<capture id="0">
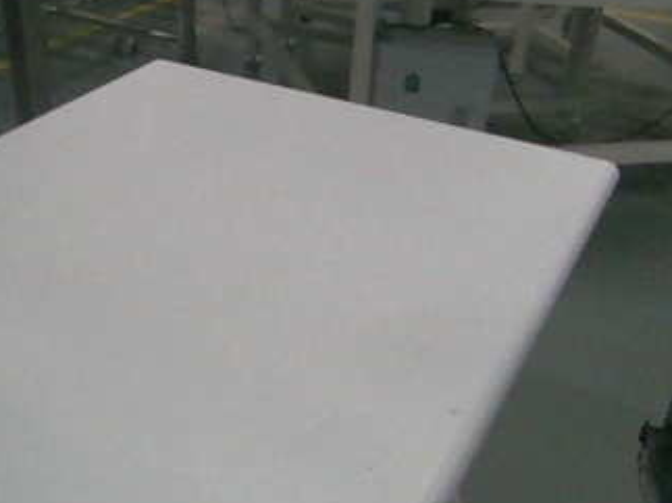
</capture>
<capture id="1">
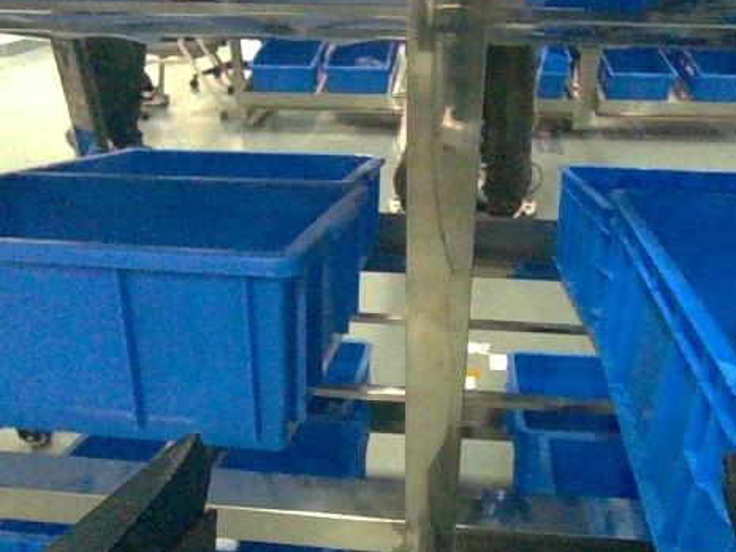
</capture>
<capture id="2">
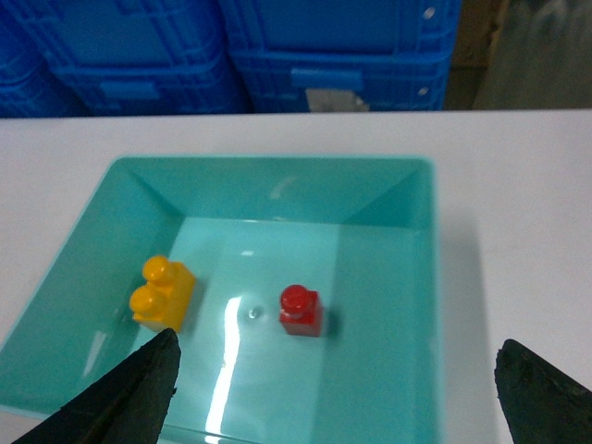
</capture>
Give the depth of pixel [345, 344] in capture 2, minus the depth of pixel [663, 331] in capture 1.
-11.8cm
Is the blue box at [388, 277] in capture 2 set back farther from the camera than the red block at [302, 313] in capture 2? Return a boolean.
true
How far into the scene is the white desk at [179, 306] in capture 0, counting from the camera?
54.0cm
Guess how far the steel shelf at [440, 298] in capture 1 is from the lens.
37.6cm
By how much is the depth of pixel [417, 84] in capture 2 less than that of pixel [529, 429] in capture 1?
39.4cm
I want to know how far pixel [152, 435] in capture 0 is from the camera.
44.2cm
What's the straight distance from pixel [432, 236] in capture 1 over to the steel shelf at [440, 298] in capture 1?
4.0cm
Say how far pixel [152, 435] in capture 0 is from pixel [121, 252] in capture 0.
18.5cm
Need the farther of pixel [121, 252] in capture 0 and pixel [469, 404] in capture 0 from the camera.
pixel [121, 252] in capture 0
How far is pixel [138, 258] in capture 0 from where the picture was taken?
58.6cm
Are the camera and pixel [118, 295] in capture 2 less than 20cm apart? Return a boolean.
false
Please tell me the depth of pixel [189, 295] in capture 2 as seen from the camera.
37.9cm
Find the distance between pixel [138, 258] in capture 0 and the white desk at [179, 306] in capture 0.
6.7cm
